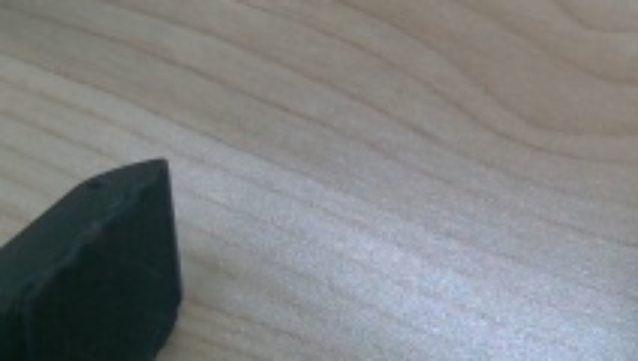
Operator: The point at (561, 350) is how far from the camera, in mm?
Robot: 98 mm
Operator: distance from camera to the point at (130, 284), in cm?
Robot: 8.1 cm
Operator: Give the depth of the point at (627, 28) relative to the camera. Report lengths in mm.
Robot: 120 mm
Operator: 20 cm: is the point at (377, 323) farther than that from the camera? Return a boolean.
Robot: false
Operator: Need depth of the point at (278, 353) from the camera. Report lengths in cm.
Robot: 10.3 cm
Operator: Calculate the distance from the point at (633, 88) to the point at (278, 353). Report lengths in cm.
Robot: 7.8 cm
